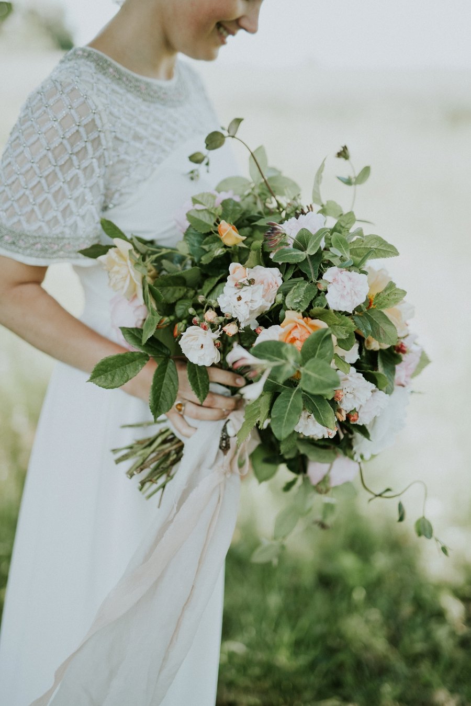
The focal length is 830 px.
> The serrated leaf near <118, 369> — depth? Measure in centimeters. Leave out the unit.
95.6
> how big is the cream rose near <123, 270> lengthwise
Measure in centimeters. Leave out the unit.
8.6
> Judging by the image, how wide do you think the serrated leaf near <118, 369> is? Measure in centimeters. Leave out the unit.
3.7
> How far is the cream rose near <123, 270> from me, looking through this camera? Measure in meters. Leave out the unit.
1.005
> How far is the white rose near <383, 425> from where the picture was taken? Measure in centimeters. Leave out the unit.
101.1
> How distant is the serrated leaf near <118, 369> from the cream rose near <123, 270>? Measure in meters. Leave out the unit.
0.128
